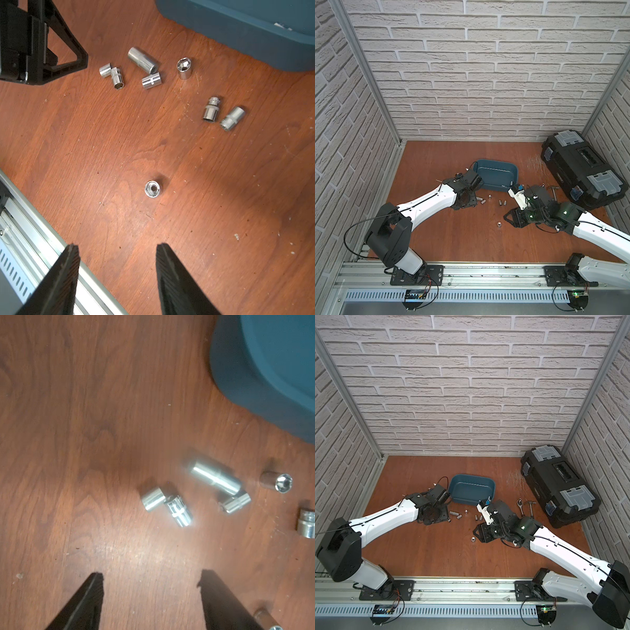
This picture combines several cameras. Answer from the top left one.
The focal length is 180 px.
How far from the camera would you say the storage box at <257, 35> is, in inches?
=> Estimated at 7.1 in.
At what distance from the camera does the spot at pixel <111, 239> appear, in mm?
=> Roughly 244 mm from the viewpoint.
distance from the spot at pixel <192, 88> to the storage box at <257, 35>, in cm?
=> It comes to 7.8 cm.
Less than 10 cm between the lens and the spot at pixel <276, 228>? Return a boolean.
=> false
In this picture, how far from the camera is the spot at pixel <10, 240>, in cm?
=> Roughly 28.0 cm.
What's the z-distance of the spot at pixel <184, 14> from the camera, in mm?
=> Maybe 216 mm.
